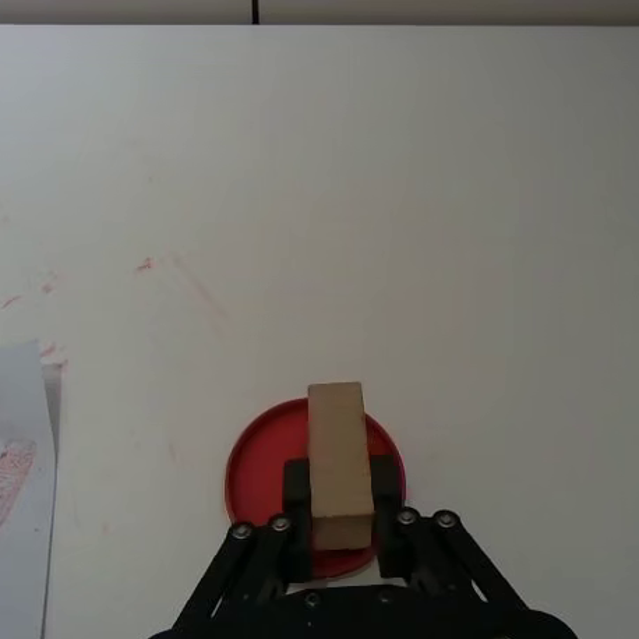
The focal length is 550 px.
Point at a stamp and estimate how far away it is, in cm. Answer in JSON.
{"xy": [338, 441], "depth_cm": 16.6}
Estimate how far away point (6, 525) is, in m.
0.195
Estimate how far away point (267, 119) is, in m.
0.326
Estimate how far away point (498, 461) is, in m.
0.226
